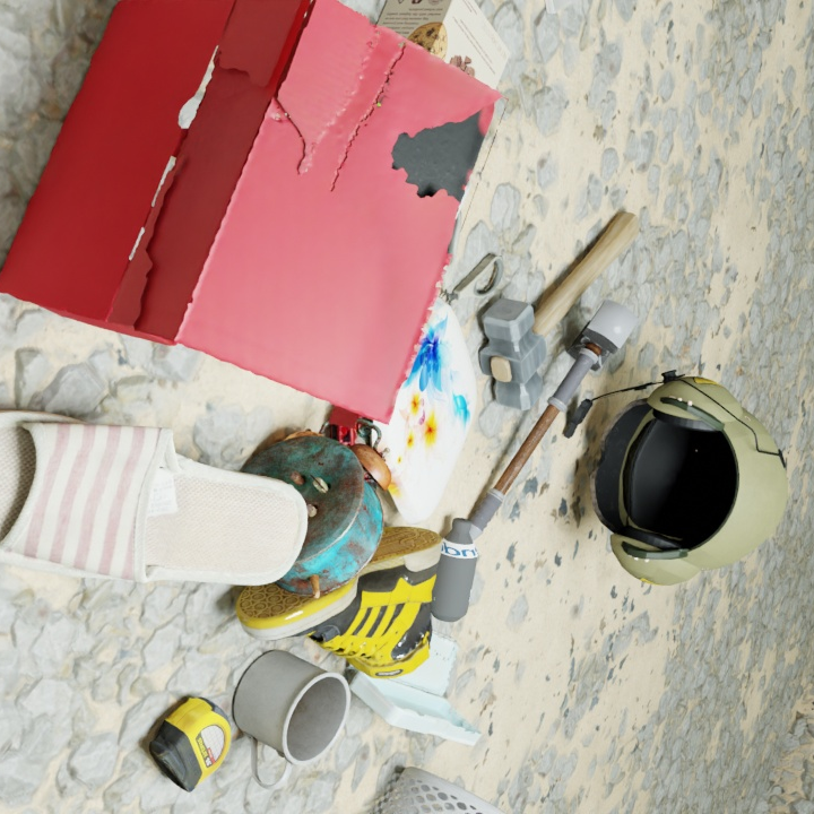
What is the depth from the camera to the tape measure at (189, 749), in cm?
85.5
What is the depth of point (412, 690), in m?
1.052
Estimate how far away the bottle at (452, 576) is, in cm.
111.6
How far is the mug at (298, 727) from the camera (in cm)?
91.7
